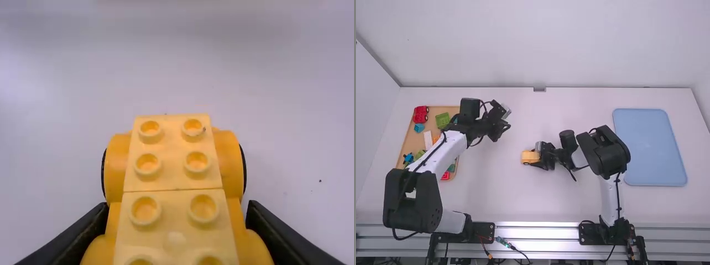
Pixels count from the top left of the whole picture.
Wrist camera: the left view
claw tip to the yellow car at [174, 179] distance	3.3 cm
